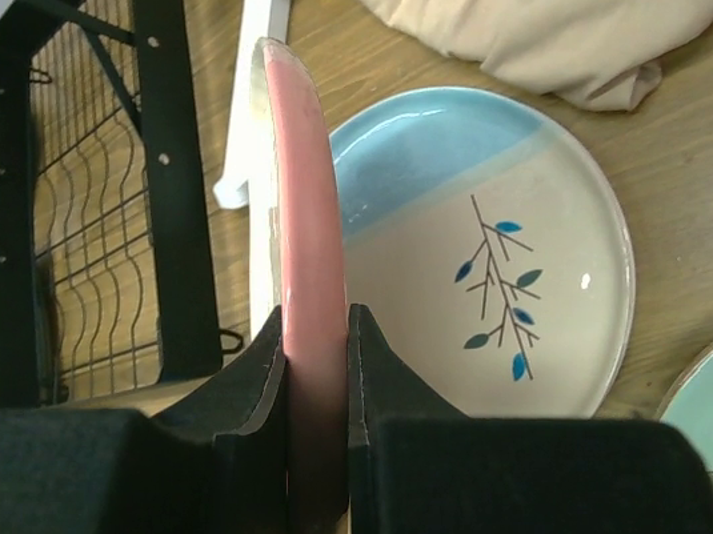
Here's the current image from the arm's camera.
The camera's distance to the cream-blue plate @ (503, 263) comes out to 25.1cm.
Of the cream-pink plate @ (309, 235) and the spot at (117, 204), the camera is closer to the cream-pink plate @ (309, 235).
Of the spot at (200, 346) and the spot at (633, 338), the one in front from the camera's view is the spot at (633, 338).
